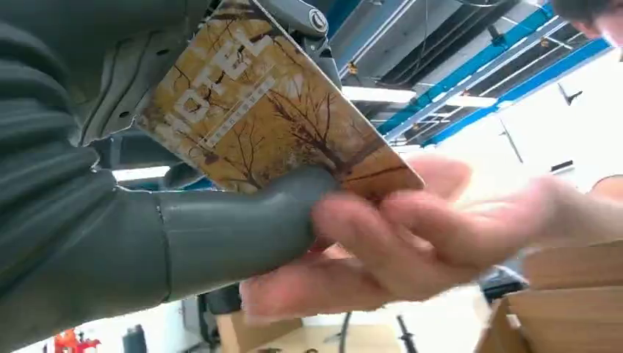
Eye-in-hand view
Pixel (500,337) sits 8 inches from the camera.
